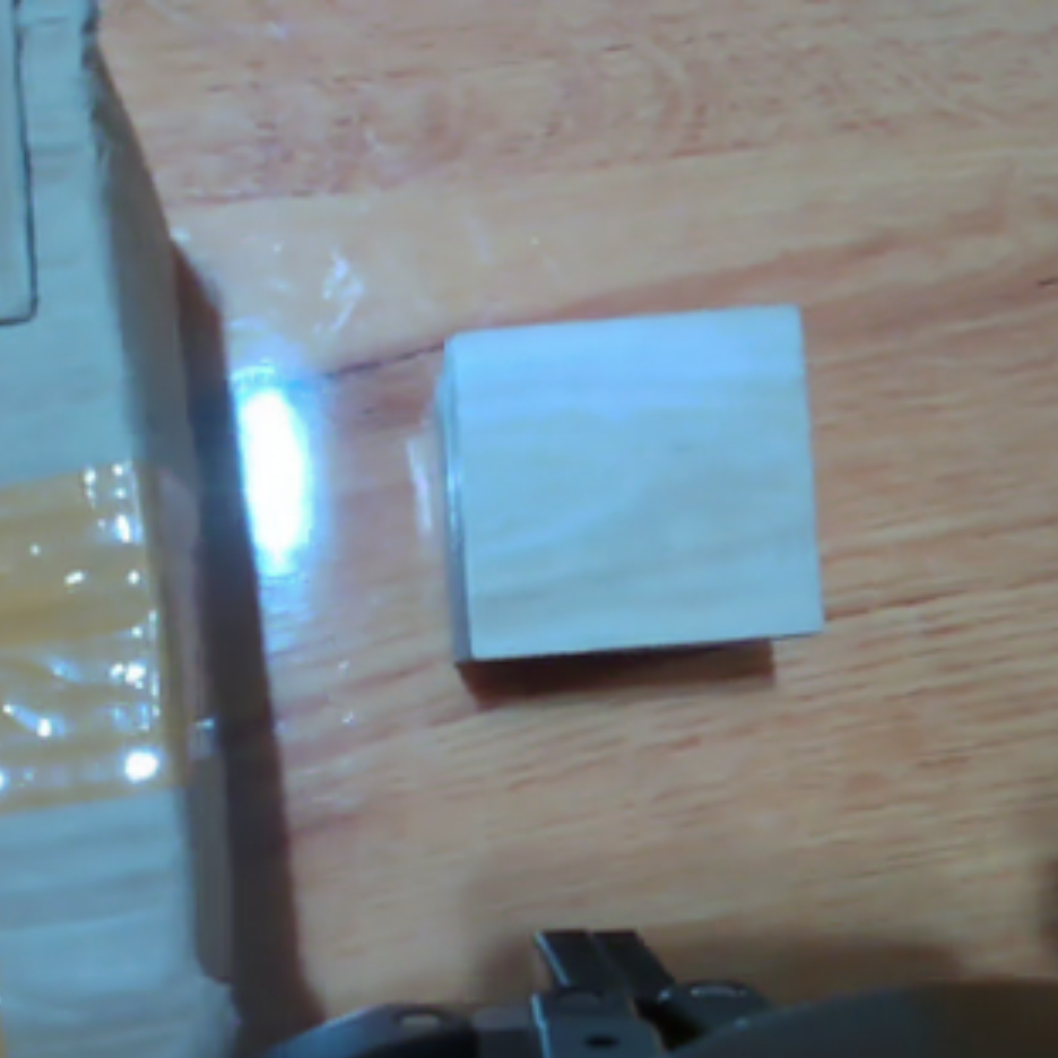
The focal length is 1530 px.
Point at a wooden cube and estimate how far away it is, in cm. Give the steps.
Position in the image: (629, 439)
Edges: (447, 497), (812, 469)
Size in the image = sqrt((812 - 447)**2 + (497 - 469)**2) = 366 px
Real size ~ 6.3 cm
Depth = focal length * real size / size in the image = 1530 * 6.3 / 366 = 26.3 cm
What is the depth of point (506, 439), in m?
0.265
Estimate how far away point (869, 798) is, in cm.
32.0
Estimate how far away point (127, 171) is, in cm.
24.0
